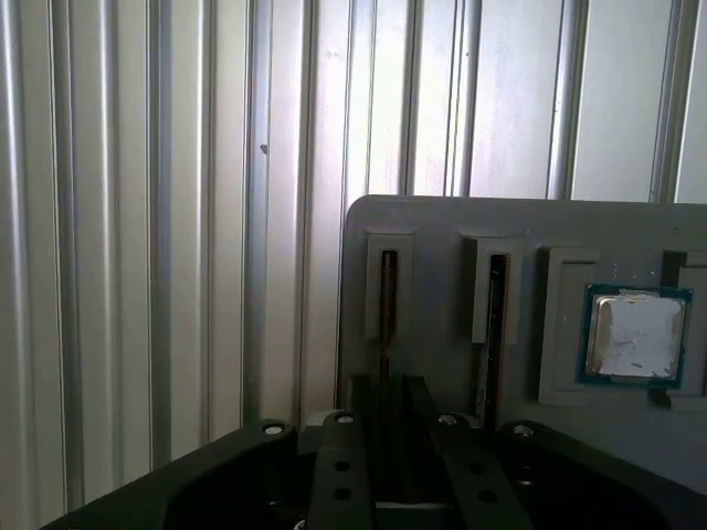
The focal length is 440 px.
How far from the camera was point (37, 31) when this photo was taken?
0.173 metres

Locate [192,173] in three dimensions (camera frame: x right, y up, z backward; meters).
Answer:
(-0.065, 0.039, -0.175)

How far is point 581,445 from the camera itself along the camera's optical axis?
0.325 ft

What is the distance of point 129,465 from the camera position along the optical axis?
0.190m

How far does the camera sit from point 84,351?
0.609ft

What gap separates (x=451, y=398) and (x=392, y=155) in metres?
0.097

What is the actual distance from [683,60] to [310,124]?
0.141 m

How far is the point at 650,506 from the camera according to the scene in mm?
76

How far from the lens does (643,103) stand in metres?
0.163

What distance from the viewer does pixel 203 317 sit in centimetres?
18.1

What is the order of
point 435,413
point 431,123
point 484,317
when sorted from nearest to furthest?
point 435,413
point 484,317
point 431,123

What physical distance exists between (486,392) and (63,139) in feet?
0.634

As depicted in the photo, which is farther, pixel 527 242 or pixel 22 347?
pixel 22 347

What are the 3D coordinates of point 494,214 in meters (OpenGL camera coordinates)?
(0.052, 0.021, -0.163)

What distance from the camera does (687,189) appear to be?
16.4 cm

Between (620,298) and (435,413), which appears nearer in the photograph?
(435,413)

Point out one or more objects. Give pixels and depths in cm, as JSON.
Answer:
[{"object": "grey holder block", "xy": [442, 221], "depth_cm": 16.3}, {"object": "ram", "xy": [388, 320], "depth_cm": 15.7}, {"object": "processor chip", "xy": [632, 335], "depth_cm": 15.3}]
